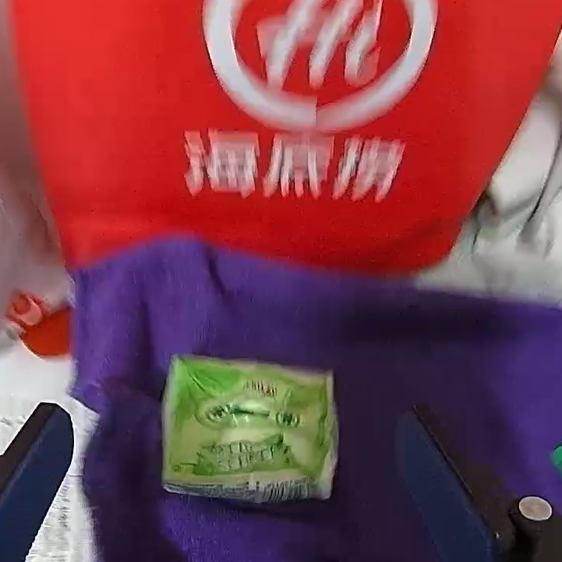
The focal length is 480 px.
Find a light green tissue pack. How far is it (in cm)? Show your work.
Position in the image: (251, 429)
Opposite edges: (240, 503), (256, 363)
Apparent span = sqrt((256 - 240)^2 + (503 - 363)^2) = 141 px
True span ≈ 6.0 cm
Depth = focal length * true span / apparent span = 480 * 6.0 / 141 = 20.4 cm
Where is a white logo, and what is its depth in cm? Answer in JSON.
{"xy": [305, 38], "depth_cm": 15.8}
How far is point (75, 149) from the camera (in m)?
0.193
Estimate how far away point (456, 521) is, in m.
0.074
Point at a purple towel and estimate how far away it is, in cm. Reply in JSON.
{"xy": [370, 469], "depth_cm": 21.1}
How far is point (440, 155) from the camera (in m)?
0.210
